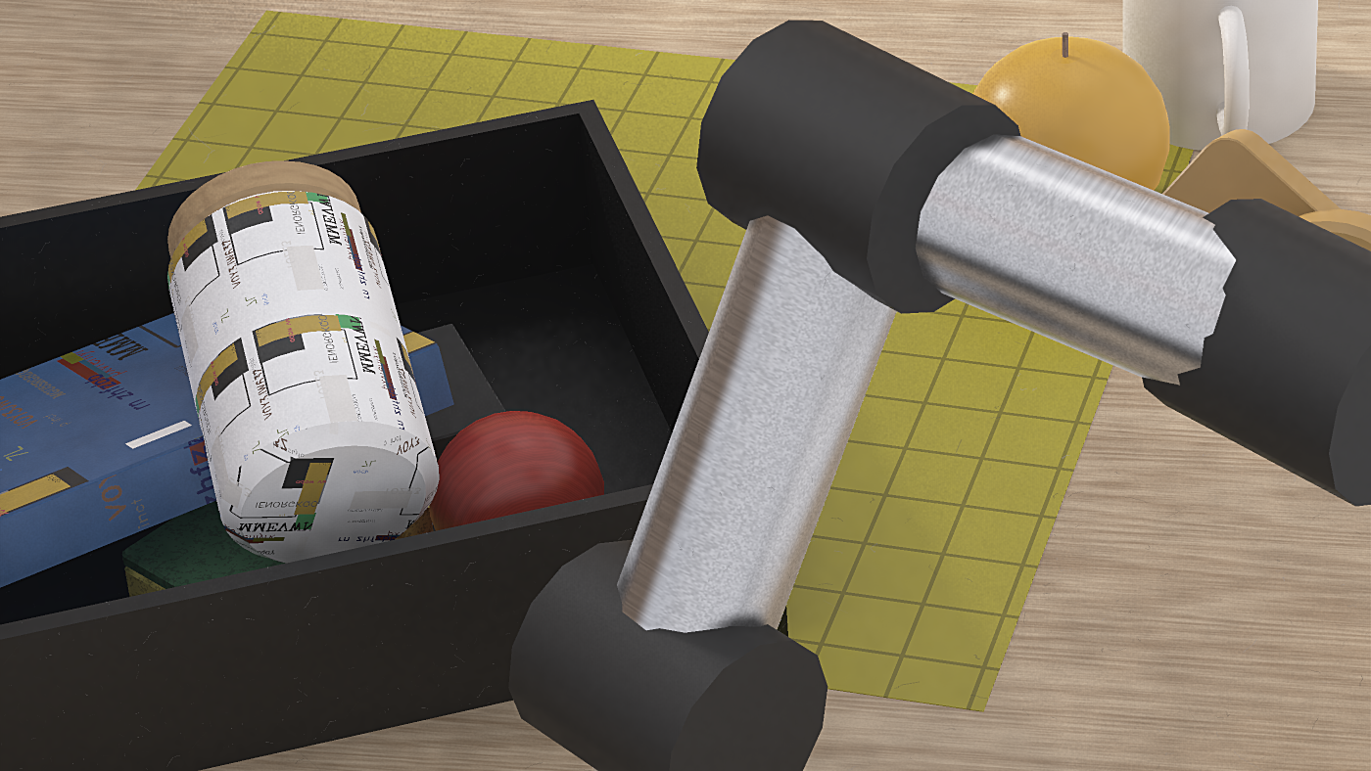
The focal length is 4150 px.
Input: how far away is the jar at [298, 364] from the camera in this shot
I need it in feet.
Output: approximately 4.7 feet
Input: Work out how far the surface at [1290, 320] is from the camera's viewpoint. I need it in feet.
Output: approximately 3.9 feet
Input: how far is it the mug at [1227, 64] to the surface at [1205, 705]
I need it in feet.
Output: approximately 1.1 feet
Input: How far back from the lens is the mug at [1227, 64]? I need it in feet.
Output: approximately 5.5 feet
